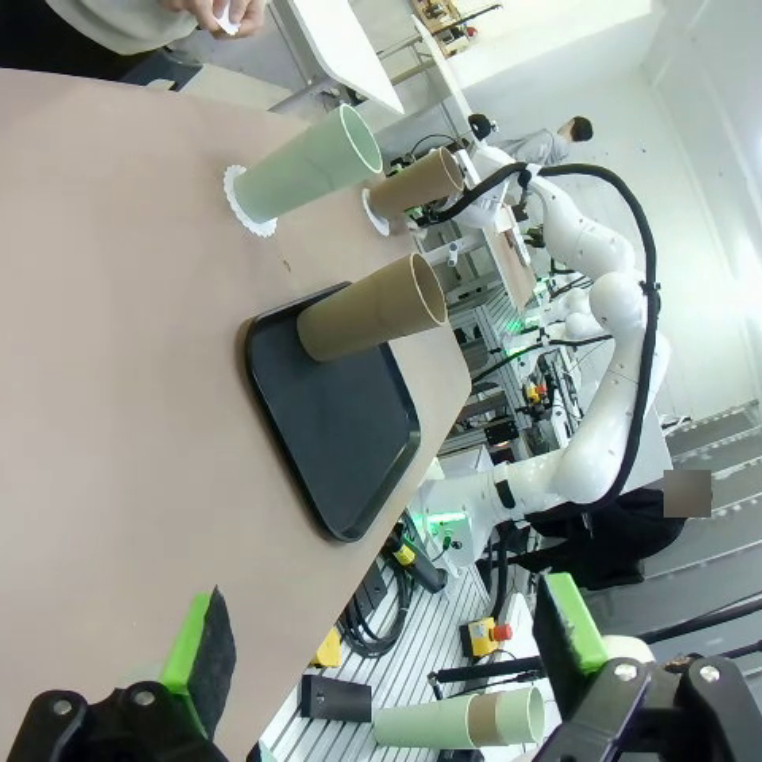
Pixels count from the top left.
At full length, the tan cup at (396,302) measures close to 170 mm.
For the tan cup at (396,302), the width is 71 mm.
The actual distance between the tan cup at (396,302) and the mint cup at (337,154) is close to 171 mm.
The z-distance from the camera to the mint cup at (337,154) is 576 mm.
